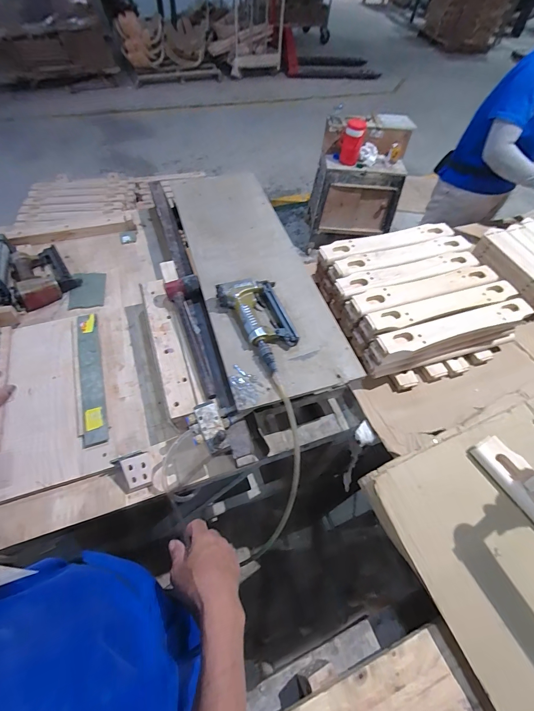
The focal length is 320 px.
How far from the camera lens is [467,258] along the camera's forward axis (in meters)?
1.029

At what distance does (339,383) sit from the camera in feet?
2.178

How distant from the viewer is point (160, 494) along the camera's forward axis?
649mm

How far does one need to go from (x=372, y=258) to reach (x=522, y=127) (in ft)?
2.330

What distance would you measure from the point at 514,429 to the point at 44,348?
1176 mm

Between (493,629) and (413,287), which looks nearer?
(493,629)

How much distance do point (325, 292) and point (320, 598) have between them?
105.6 centimetres

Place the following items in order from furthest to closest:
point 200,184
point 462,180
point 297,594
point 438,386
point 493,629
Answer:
point 462,180
point 297,594
point 200,184
point 438,386
point 493,629

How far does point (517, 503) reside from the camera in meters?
0.660

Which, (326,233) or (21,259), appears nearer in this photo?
(21,259)

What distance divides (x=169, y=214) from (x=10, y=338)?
1.939 feet

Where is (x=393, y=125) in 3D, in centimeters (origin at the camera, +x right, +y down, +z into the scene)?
(72.2, -130.7, 182.9)

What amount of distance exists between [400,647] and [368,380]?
0.577 meters

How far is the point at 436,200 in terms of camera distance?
143.6cm

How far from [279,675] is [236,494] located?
0.575 metres

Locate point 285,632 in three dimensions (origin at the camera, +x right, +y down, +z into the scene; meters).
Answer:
(0.062, 0.925, 1.073)

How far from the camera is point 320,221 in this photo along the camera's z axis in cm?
208.8

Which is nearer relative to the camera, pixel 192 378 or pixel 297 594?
pixel 192 378

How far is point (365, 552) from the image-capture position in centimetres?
128.3

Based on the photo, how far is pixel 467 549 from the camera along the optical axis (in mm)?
622

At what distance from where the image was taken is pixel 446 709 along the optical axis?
52.1 centimetres

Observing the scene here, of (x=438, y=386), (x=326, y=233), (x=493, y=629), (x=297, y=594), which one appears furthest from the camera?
(x=326, y=233)

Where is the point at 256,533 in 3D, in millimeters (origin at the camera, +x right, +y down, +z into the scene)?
(-42, 744, 1341)
